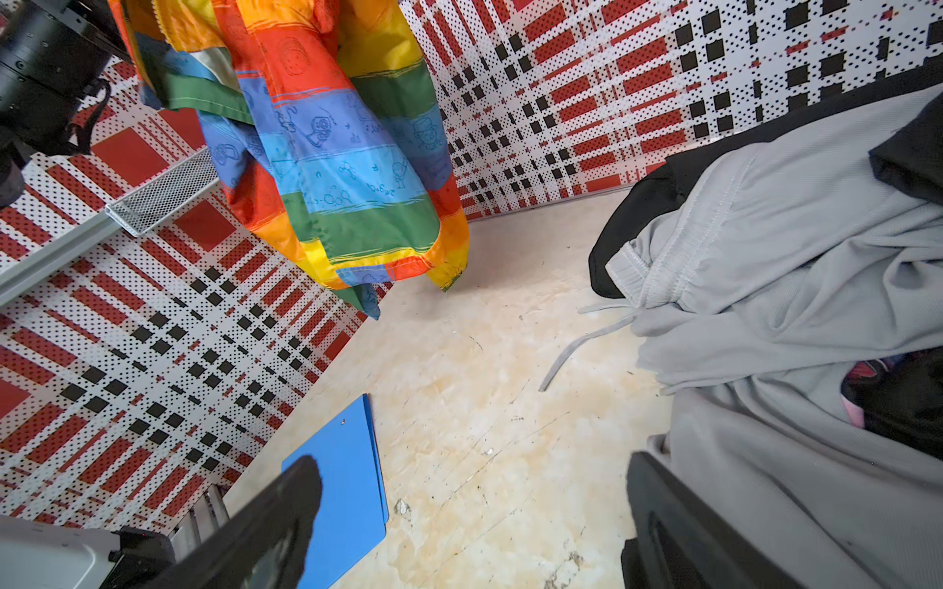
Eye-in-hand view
Measured at the fingertips, my distance to the black garment near column 650, row 201 is 42.5 cm.
Compared with the jaws, the grey garment near column 784, row 281 is off to the right.
Projected onto the approach axis, the distance from the fingertips to the grey garment near column 784, row 281 comes to 13.6 cm.
